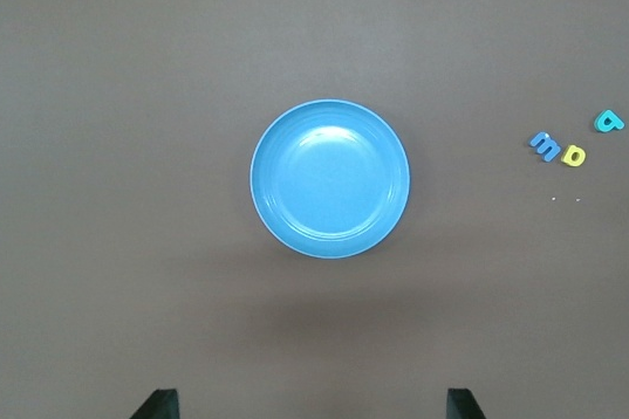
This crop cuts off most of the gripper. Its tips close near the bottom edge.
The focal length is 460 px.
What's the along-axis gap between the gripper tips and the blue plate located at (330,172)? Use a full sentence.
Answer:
The gripper's remaining advance to be level with the blue plate located at (330,172) is 427 mm.
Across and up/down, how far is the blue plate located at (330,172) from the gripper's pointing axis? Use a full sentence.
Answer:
In the gripper's own frame, pointing the fingers straight at the blue plate located at (330,172) calls for a shift of 6 mm left and 95 mm up.
